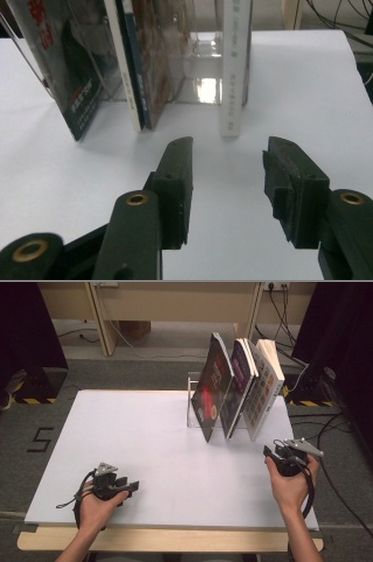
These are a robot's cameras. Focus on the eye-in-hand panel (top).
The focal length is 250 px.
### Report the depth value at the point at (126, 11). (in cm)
17.5cm.

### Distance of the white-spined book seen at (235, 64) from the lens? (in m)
0.185m.

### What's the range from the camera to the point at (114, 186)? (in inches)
9.2in.

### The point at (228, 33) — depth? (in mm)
167mm.

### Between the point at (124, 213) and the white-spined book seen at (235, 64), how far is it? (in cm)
15.1cm.

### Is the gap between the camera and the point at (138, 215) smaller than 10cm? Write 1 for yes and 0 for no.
1

